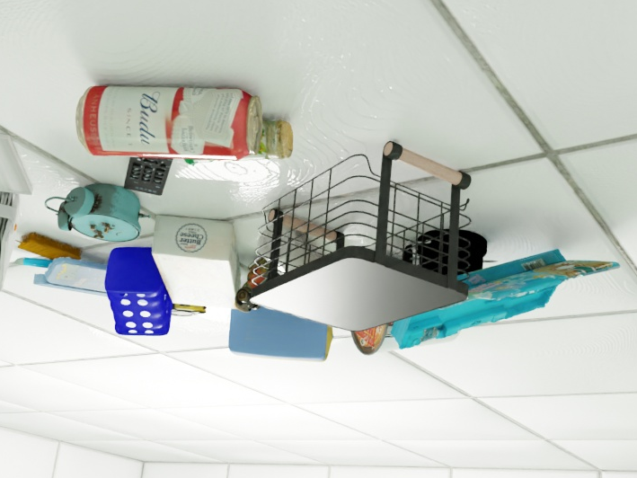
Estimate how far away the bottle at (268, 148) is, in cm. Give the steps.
Opposite edges: (183, 159), (292, 153)
True span: about 11.0 cm
Apparent span = sqrt((292 - 183)^2 + (159 - 153)^2) = 109 px
Focal length: about 820 px
Depth = focal length * true span / apparent span = 820 * 11.0 / 109 = 82.8 cm
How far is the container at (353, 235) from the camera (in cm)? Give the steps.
Opposite edges: (238, 292), (467, 291)
True span: about 25.8 cm
Apparent span = sqrt((467 - 238)^2 + (292 - 291)^2) = 229 px
Depth = focal length * true span / apparent span = 820 * 25.8 / 229 = 92.4 cm
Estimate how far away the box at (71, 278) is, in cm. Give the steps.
Opposite edges: (24, 260), (106, 272)
True span: about 12.8 cm
Apparent span = sqrt((106 - 24)^2 + (272 - 260)^2) = 83 px
Depth = focal length * true span / apparent span = 820 * 12.8 / 83 = 126.5 cm
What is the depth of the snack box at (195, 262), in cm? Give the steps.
Opposite edges: (196, 218), (196, 306)
True span: about 12.3 cm
Apparent span = 306 - 218 = 88 px
Depth = focal length * true span / apparent span = 820 * 12.3 / 88 = 114.6 cm
